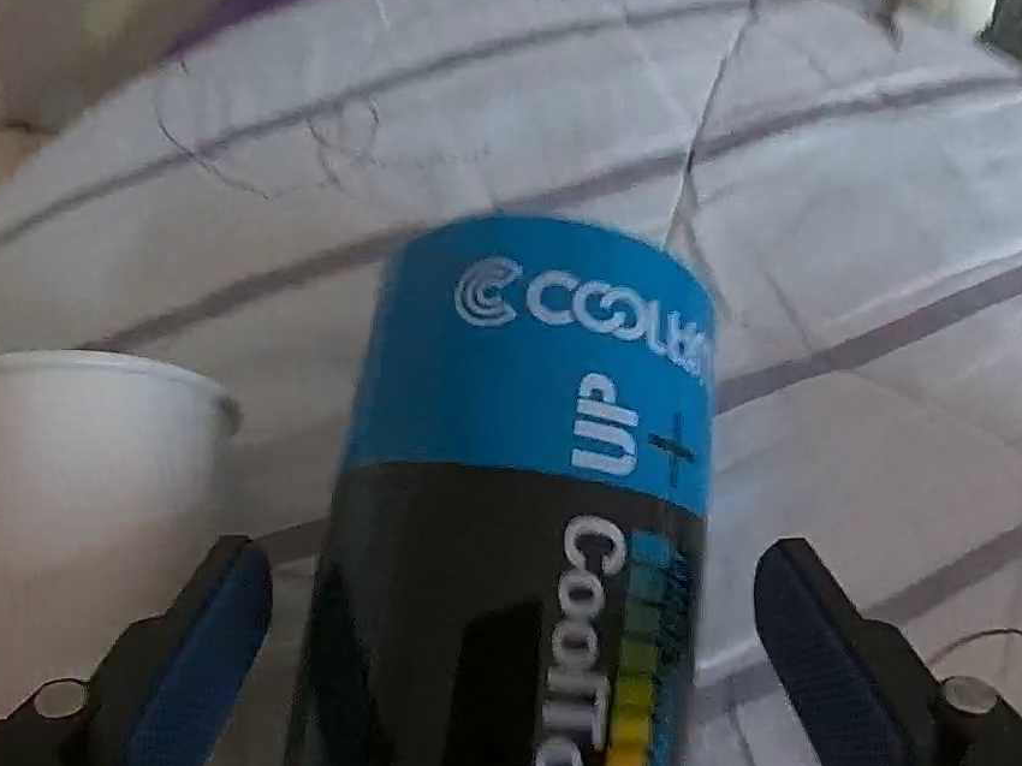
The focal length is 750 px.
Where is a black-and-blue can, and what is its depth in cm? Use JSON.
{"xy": [493, 684], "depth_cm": 8.6}
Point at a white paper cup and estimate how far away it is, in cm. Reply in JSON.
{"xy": [65, 473], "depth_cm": 10.2}
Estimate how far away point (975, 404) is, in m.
0.15
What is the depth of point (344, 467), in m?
0.11
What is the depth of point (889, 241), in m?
0.17
